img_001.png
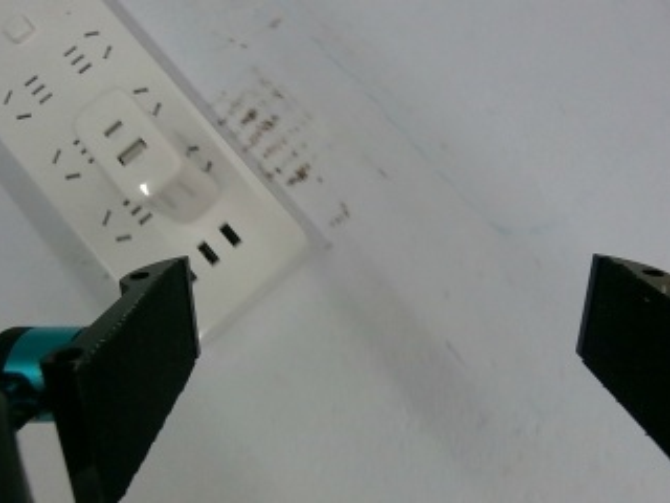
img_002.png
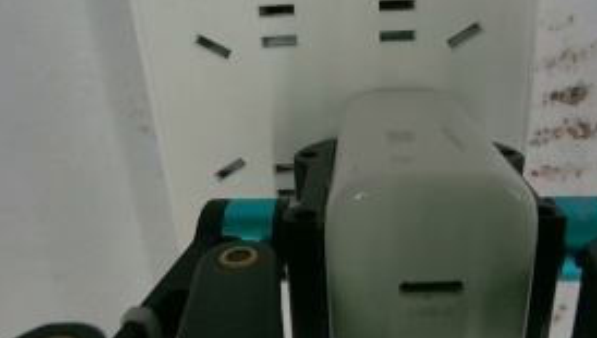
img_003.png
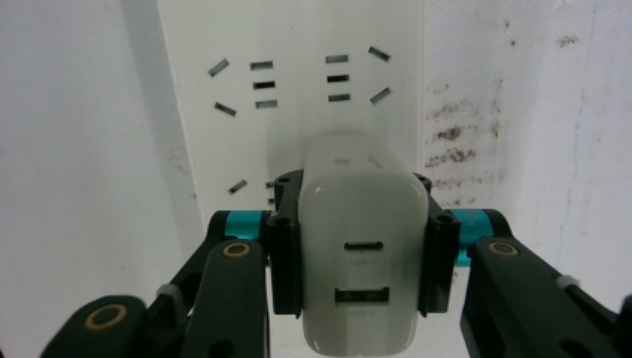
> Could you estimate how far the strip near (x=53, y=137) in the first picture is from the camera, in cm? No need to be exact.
23 cm
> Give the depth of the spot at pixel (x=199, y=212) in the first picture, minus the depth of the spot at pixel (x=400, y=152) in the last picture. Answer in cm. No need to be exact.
11 cm
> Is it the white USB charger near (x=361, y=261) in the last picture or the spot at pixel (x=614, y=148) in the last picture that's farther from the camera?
the spot at pixel (x=614, y=148) in the last picture
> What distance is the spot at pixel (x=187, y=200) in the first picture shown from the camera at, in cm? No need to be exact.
23 cm
